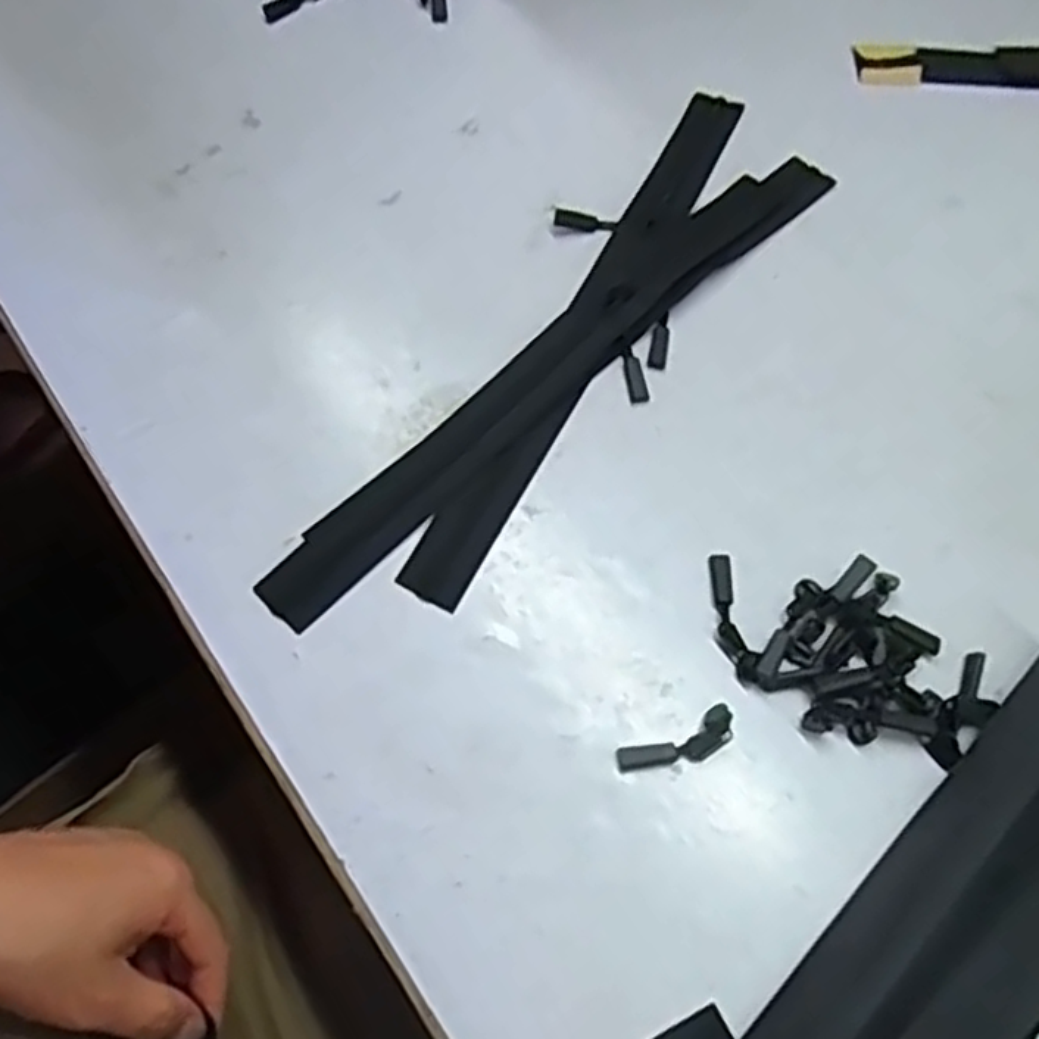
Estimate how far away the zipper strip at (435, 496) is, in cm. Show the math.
Endpoints: (271, 609), (809, 166)
True size ≈ 35.3 cm
Size in pixels = √((809 - 271)² + (609 - 166)²) = 697 px
Focal length ≈ 940 px
Depth = focal length · true size / size in pixels = 940 · 35.3 / 697 = 47.6 cm
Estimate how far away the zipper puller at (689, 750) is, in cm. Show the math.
Endpoints: (618, 770), (732, 719)
True size ≈ 5.3 cm
Size in pixels = √((732 - 618)² + (770 - 719)²) = 125 px
Depth = focal length · true size / size in pixels = 940 · 5.3 / 125 = 39.9 cm
